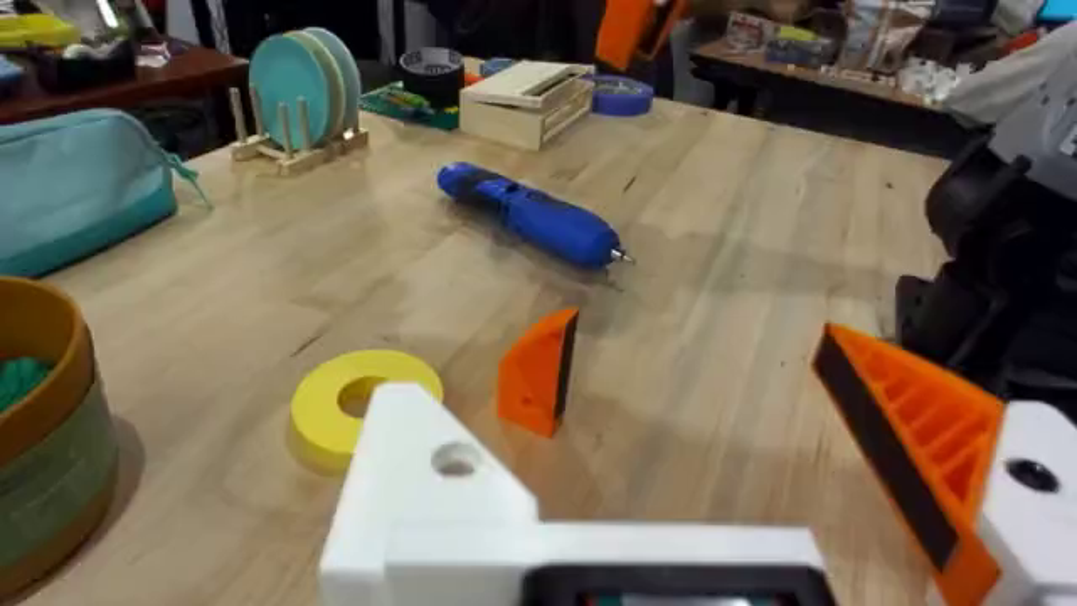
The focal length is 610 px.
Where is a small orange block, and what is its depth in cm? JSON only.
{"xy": [535, 362], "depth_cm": 35.9}
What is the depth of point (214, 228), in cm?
55.2
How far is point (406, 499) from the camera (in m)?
0.12
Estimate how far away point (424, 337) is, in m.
0.44
